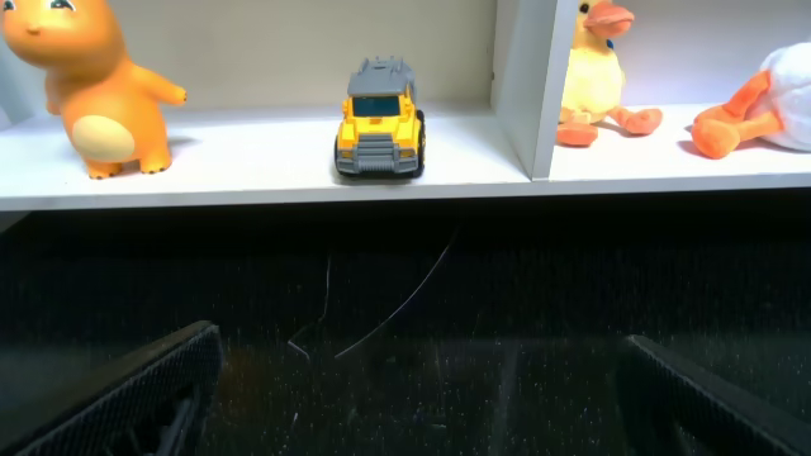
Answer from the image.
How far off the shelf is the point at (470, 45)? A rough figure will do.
5 cm.

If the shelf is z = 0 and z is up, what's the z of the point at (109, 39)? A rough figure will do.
10 cm.

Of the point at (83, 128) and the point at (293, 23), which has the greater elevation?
The point at (293, 23).

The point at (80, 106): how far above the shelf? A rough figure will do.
6 cm.

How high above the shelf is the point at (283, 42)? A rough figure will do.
6 cm.

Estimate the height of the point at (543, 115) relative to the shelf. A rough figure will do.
4 cm.

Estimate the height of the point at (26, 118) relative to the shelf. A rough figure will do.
0 cm.

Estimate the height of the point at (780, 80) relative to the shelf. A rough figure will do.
5 cm.

